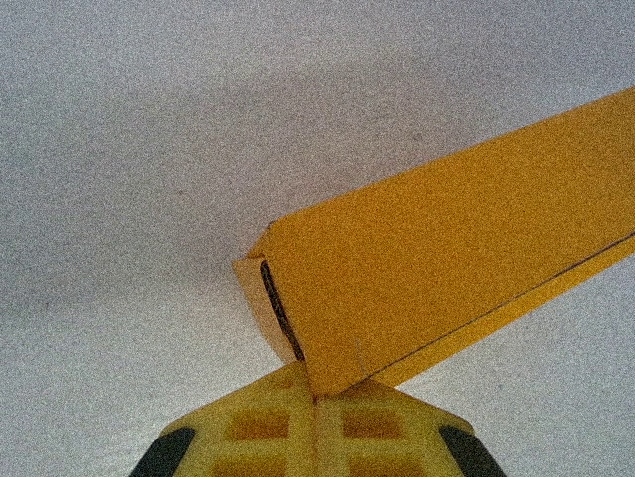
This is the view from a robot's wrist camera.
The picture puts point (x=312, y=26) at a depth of 7.8 inches.
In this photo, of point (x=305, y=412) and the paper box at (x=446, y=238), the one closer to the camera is point (x=305, y=412).
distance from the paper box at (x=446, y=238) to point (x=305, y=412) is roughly 2.0 inches
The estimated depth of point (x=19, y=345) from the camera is 6.3 inches.
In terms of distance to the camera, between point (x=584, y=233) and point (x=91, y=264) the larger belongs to point (x=91, y=264).
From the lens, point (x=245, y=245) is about 7.4 inches away.
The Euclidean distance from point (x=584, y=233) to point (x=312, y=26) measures 6.4 inches.
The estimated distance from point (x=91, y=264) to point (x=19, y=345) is 1.7 inches.
